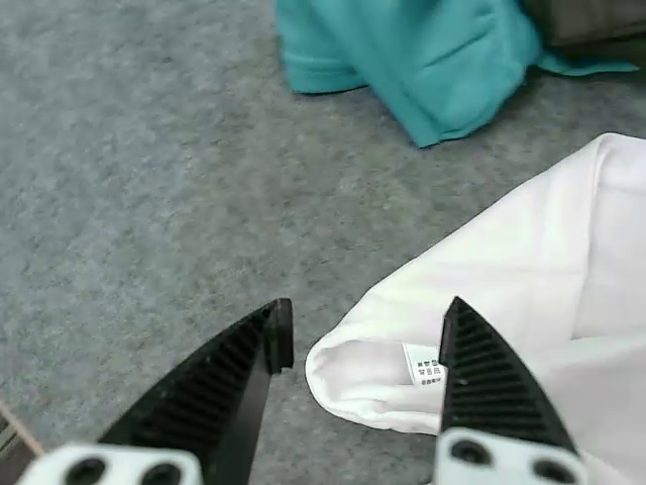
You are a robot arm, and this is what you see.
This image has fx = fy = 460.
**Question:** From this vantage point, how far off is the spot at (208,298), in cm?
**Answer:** It's roughly 22.0 centimetres from the lens.

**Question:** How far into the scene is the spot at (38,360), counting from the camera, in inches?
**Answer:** Maybe 8.9 inches.

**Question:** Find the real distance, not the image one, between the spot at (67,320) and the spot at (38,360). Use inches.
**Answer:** About 1.0 inches, straight-line.

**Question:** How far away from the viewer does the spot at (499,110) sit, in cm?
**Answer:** Roughly 21.0 centimetres.

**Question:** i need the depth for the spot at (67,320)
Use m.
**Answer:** 0.227 metres from the camera.

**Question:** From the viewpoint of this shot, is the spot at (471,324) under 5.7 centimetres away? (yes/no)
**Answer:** No.

